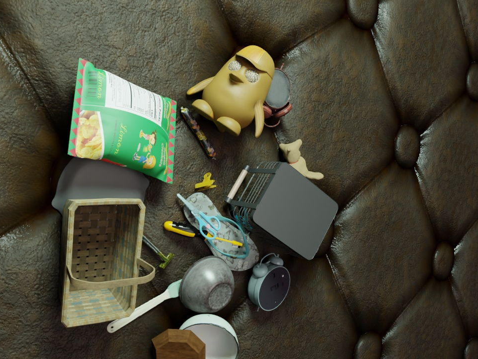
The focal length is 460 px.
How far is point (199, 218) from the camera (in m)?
1.059
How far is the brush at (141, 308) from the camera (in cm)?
104.9
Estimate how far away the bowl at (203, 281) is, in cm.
108.6
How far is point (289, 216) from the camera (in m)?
1.067
